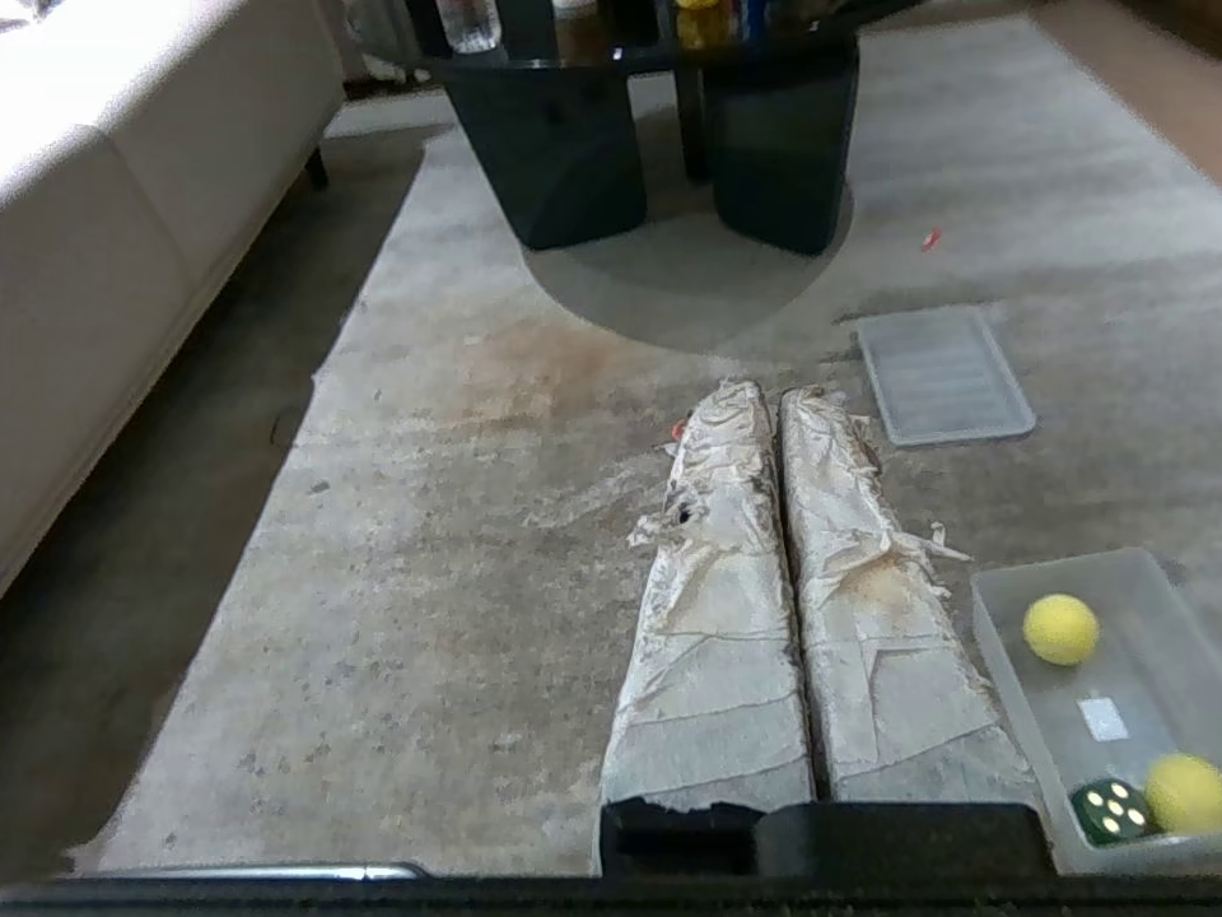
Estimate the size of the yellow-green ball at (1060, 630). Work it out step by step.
Physical size ≈ 6.7 cm
Opposite edges: (1050, 661), (1071, 596)
Apparent size = √((1071 - 1050)² + (661 - 596)²) = 68 px
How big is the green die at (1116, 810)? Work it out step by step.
Physical size ≈ 5.8 cm
Opposite edges: (1080, 825), (1144, 799)
Apparent size = √((1144 - 1080)² + (825 - 799)²) = 69 px
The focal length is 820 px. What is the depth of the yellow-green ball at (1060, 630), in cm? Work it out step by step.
Depth = focal length × physical size / apparent size = 820 × 6.7 / 68 = 80.8 cm
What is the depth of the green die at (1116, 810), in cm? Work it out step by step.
Depth = focal length × physical size / apparent size = 820 × 5.8 / 69 = 68.9 cm
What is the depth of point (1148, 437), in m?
1.022
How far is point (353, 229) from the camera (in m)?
1.683
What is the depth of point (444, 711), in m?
0.854
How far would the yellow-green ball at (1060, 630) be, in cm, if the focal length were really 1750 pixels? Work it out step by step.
Depth = focal length × physical size / apparent size = 1750 × 6.7 / 68 = 172.4 cm
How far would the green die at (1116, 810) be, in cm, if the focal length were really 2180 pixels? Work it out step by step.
Depth = focal length × physical size / apparent size = 2180 × 5.8 / 69 = 183.2 cm
